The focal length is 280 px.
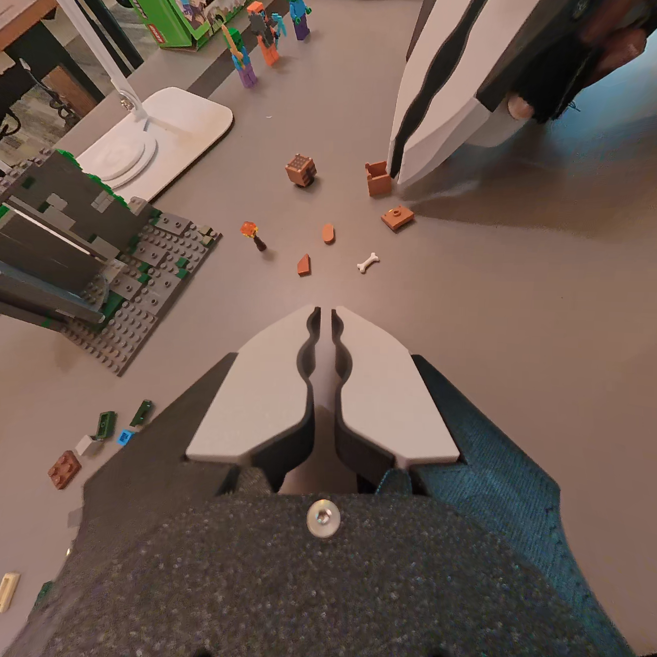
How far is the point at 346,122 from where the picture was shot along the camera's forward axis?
9.32 inches

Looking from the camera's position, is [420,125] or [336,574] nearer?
[336,574]

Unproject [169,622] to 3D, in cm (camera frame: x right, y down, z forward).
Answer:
(-2.2, 4.0, 3.8)

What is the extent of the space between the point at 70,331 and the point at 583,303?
13.37 inches

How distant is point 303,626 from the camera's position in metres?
0.04

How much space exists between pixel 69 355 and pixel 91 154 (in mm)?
257

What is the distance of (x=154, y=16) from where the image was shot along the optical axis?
0.36 m

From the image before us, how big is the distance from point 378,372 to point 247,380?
1.59 inches

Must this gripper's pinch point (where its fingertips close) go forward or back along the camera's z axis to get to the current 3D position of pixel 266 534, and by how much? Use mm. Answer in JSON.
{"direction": "back", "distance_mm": 97}

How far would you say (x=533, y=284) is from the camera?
0.485 ft

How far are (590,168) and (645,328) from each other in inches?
4.04

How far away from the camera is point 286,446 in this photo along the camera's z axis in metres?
0.07

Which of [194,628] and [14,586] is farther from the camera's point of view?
[14,586]

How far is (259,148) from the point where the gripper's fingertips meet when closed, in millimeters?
201

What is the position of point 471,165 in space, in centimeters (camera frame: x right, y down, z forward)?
(9.7, -11.1, 18.7)

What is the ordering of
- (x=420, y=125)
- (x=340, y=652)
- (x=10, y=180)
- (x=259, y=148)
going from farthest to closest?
(x=259, y=148) > (x=10, y=180) > (x=420, y=125) > (x=340, y=652)

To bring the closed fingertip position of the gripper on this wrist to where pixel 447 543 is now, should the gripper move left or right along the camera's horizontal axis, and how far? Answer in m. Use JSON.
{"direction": "right", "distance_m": 0.021}

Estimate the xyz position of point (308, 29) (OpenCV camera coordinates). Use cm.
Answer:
(-2.3, -33.3, 30.8)

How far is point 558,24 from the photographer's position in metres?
0.10

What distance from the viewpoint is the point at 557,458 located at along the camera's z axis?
118mm

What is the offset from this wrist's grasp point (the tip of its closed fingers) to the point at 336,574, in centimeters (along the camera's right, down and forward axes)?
(0.2, 4.7, -10.1)

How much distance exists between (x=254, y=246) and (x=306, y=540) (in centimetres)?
19.7

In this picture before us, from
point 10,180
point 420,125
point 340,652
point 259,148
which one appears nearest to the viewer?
point 340,652

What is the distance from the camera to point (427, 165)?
0.16 meters

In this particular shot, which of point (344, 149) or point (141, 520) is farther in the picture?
point (344, 149)

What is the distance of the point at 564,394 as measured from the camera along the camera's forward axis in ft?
0.41

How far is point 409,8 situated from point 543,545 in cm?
43.2
